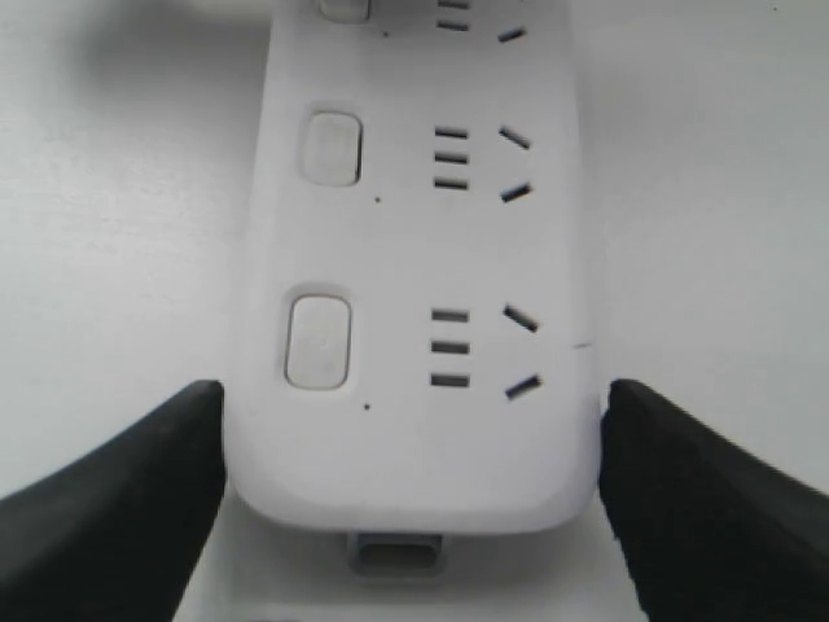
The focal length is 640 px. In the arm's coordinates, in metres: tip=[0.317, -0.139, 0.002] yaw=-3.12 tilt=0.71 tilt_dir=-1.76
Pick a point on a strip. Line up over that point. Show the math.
Strip: pixel (415, 442)
Where the gripper would land: (421, 452)
Gap right in the image ≈ -0.003 m
Gap up in the image ≈ 0.001 m
Image right, in the arm's axes = (cos(yaw), sin(yaw)) = (cos(-3.12), sin(-3.12)) = (-1.000, -0.022)
Image up, in the arm's axes = (-sin(yaw), cos(yaw)) = (0.022, -1.000)
Move = gap right × image right + gap up × image up = -0.003 × (-1.000, -0.022) + 0.001 × (0.022, -1.000) = (0.003, -0.001) m
New position = tip + move = (0.317, -0.139) + (0.003, -0.001) = (0.320, -0.140) m
Distance to move = √(0.003² + (-0.001)²) = 0.003 m
Lined up to begin with (within 0.02 m)? 0.003 < 0.02, so yes
